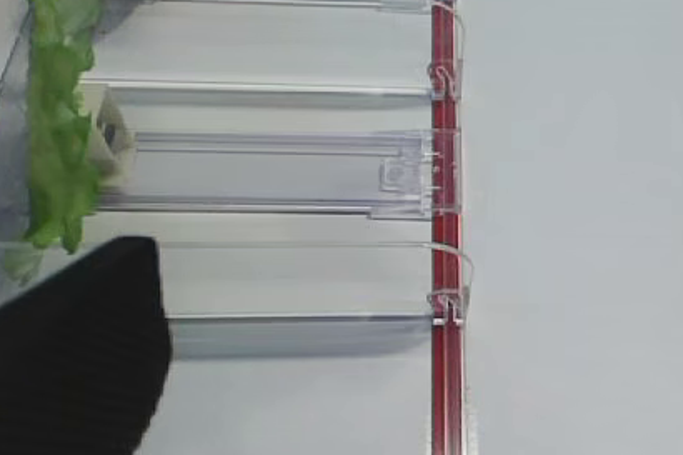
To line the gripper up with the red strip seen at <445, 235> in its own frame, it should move 0.5 cm left and 9.6 cm down.
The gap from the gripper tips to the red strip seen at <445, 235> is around 19.9 cm.
